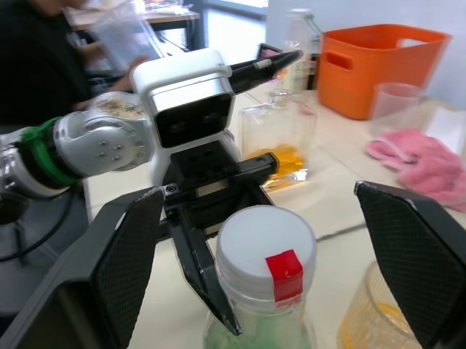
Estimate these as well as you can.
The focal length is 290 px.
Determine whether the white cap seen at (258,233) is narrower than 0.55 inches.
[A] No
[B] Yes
A
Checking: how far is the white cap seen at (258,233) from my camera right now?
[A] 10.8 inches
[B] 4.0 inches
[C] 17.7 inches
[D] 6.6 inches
B
